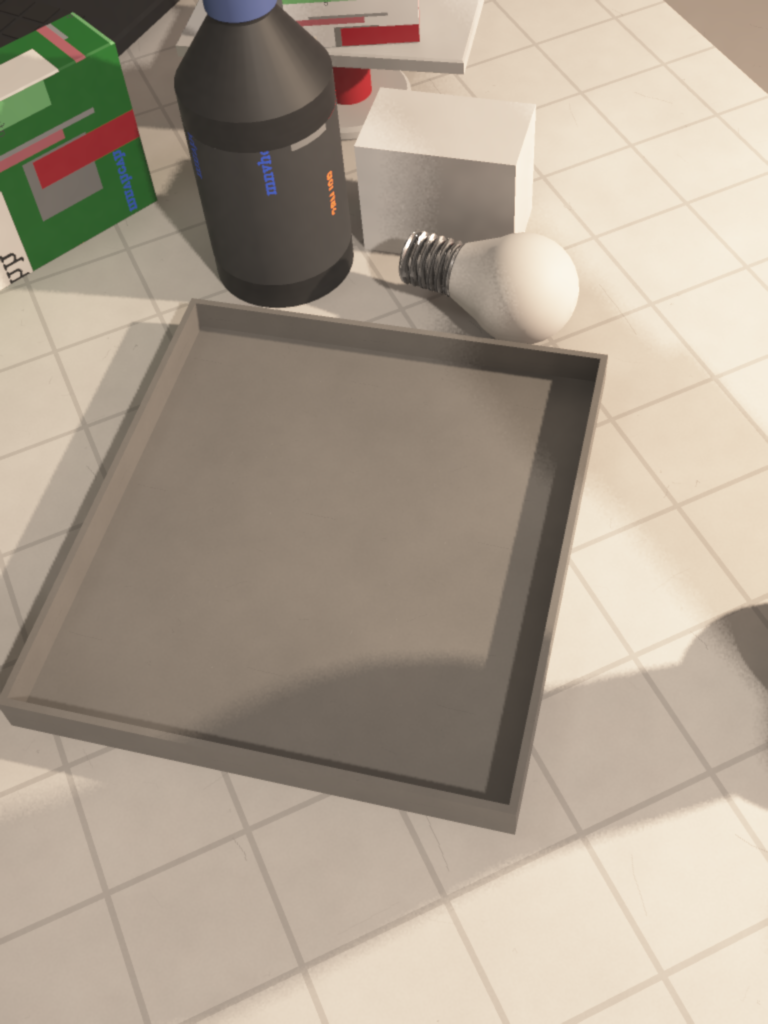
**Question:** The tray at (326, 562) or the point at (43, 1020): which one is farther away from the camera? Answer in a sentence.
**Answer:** When the tray at (326, 562) and the point at (43, 1020) are compared by camera distance, the farther is the tray at (326, 562).

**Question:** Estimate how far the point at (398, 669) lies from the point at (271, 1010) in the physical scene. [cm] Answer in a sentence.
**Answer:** The straight-line distance between the point at (271, 1010) and the point at (398, 669) is 12.9 cm.

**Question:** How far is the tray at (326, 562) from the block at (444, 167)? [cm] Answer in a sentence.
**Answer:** The block at (444, 167) lies at a distance from the tray at (326, 562) of about 19.3 cm.

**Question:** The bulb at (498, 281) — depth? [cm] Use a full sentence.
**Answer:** The camera's distance to the bulb at (498, 281) comes out to 52.3 cm.

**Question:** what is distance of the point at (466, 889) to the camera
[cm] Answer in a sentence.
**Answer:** The point at (466, 889) appears at a camera distance of 41.2 cm.

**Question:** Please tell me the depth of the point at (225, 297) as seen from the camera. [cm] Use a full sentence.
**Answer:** The camera's distance to the point at (225, 297) comes out to 58.9 cm.

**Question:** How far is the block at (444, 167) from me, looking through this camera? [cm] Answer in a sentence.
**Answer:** The distance between the lens and the block at (444, 167) is 54.9 cm.

